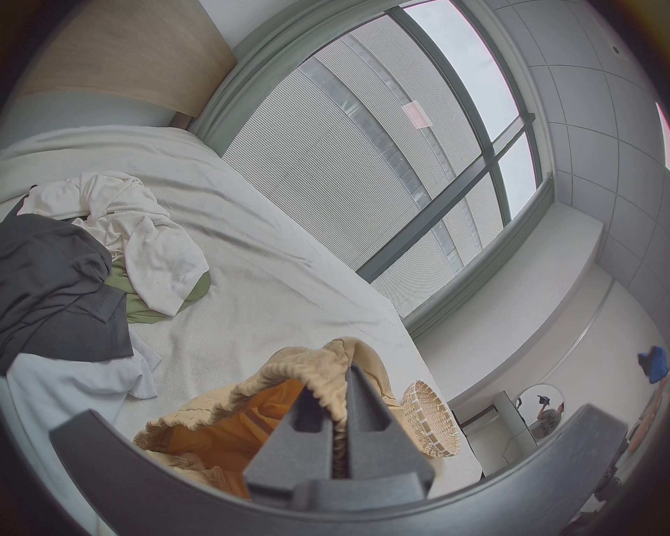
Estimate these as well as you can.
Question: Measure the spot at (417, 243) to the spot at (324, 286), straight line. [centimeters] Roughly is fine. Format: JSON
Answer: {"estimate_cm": 102}

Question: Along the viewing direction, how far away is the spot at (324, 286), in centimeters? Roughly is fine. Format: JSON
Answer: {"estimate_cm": 70}

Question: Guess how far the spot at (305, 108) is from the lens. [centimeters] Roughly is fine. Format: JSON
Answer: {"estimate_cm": 86}

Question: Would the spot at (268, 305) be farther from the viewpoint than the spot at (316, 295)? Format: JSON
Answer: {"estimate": false}

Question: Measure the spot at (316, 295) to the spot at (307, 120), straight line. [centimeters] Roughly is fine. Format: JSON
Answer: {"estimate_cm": 104}

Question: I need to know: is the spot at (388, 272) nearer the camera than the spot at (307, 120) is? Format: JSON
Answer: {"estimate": false}

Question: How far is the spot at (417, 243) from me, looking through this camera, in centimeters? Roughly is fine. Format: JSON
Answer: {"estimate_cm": 138}

